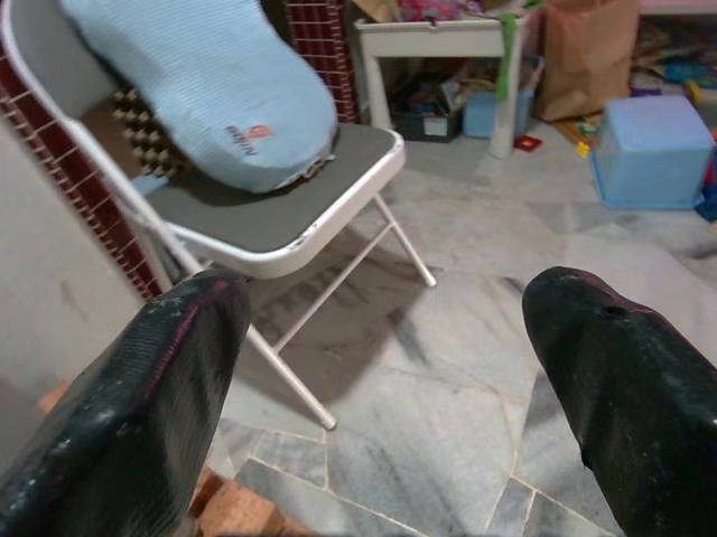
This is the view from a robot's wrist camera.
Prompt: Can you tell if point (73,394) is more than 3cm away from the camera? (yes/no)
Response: yes

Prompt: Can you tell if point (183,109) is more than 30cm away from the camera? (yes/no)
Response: yes

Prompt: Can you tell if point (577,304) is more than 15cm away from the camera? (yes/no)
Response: no

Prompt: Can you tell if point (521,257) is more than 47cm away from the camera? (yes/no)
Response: yes

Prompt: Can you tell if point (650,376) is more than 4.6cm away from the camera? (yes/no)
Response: yes

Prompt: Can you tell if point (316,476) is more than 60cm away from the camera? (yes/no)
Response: yes

